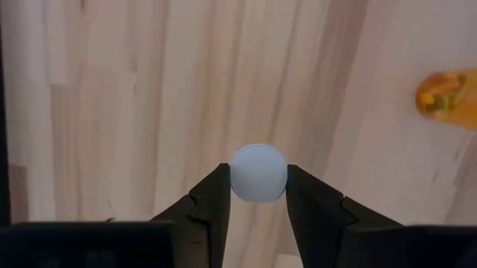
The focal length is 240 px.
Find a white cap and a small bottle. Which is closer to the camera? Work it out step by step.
White cap: pixel (258, 162), depth ≈ 10.5 cm
Small bottle: pixel (446, 95), depth ≈ 17.2 cm
Compare the depths: 10.5 < 17.2
Closer to the camera: white cap
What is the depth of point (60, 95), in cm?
19.8
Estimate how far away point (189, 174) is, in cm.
20.8
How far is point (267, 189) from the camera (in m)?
0.104
